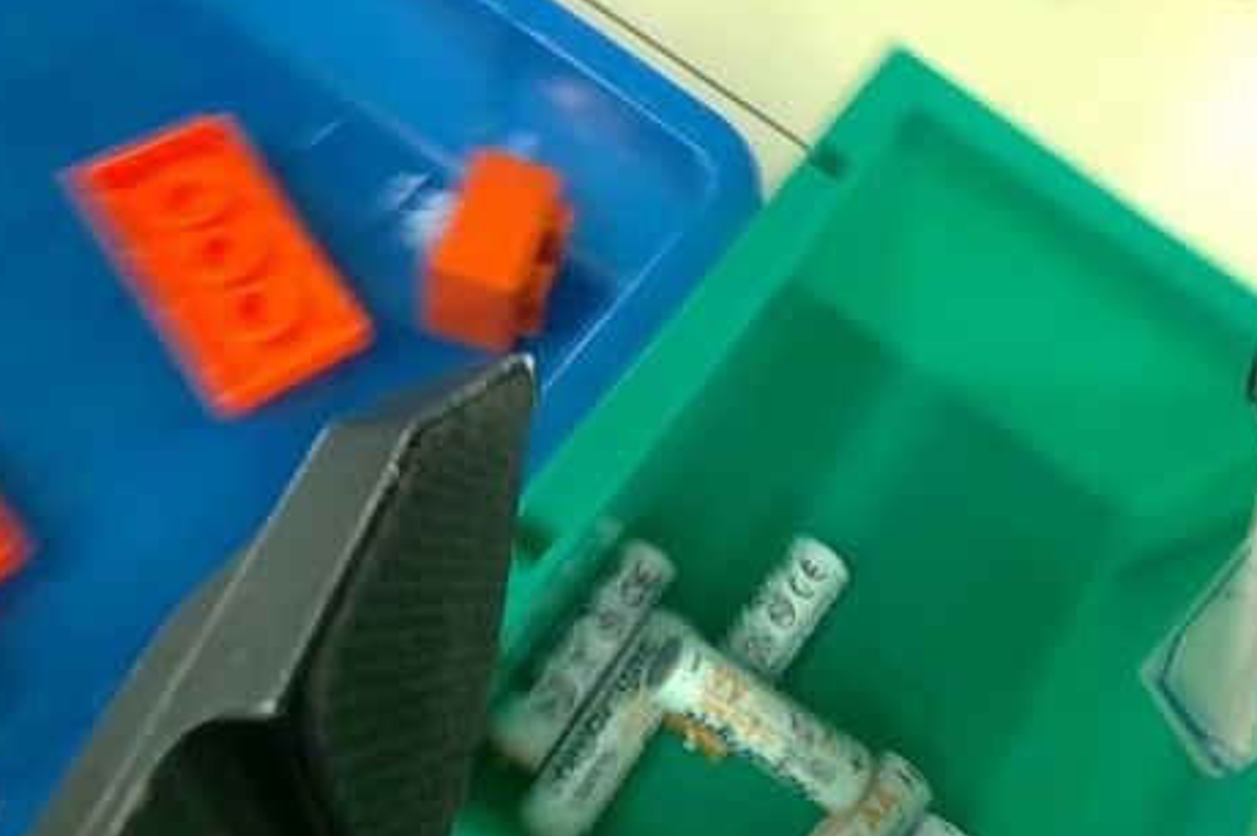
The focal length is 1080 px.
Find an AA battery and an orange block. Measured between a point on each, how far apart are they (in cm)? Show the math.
AA battery: at (534, 722), depth ≈ 20.9 cm
Orange block: at (252, 307), depth ≈ 22.4 cm
Offset across the image ≈ 10.2 cm
Depth offset = 22.4 - 20.9 = 1.5 cm
Distance = √(offset across the image² + depth offset²) = √(10.2² + 1.5²) = 10.3 cm
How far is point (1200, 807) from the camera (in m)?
0.185
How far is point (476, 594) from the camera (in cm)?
8.2
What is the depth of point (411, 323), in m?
0.244
